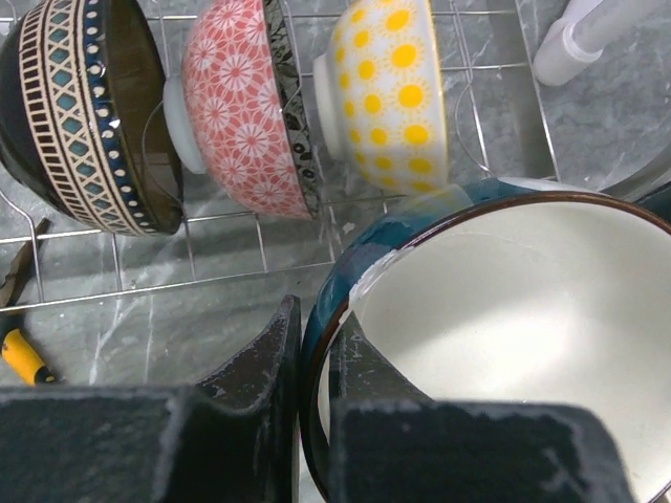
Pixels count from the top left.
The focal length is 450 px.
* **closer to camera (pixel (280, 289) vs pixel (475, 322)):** pixel (475, 322)
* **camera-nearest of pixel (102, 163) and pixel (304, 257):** pixel (102, 163)
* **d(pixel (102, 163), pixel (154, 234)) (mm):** 47
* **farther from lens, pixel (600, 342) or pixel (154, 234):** pixel (154, 234)
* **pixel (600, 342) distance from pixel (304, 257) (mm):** 197
